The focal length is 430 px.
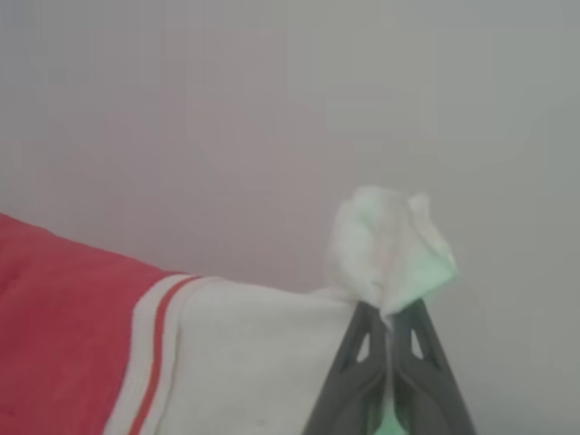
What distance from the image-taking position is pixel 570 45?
0.24 metres

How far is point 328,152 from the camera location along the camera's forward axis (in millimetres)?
325

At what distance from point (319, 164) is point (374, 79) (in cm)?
7.8

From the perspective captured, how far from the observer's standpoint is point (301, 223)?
1.198ft

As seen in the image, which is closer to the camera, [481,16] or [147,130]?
[481,16]

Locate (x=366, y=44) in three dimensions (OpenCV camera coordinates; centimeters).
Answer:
(5.0, -11.4, 27.8)

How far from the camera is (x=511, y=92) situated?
0.26 meters

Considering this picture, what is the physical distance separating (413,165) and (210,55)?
16.3 centimetres

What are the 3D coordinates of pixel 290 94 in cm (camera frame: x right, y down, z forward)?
(0.1, -8.7, 31.1)

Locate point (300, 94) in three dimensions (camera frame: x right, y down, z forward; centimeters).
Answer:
(0.8, -8.7, 30.9)

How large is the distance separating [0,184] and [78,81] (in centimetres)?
14.3

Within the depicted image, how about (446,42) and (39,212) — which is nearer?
(446,42)

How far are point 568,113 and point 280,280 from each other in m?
0.27

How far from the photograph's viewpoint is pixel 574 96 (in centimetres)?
25.3

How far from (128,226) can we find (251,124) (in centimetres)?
16.1

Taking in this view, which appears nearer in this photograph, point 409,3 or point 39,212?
point 409,3

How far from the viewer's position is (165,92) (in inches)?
13.29

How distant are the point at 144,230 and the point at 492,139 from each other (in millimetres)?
306

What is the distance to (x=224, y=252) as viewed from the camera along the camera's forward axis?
15.81 inches

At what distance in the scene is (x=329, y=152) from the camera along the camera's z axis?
1.066ft

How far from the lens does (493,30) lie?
25.0 cm
